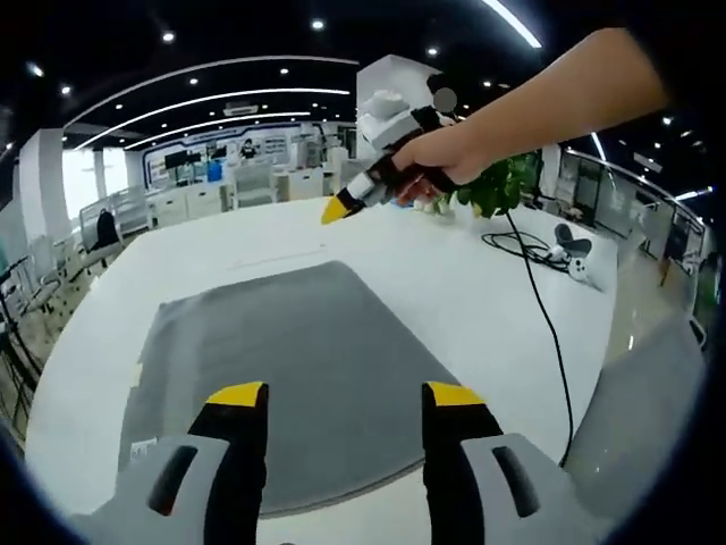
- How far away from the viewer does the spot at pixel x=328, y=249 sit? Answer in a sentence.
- That's 0.546 meters.
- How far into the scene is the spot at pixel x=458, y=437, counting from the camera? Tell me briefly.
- About 0.063 meters.
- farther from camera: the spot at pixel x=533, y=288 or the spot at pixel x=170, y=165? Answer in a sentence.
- The spot at pixel x=170, y=165 is the farther one.
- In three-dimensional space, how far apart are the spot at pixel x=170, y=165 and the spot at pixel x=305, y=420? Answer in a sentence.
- I get 6.001 meters.
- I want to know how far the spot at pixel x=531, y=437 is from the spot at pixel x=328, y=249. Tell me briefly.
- Estimated: 0.514 meters.
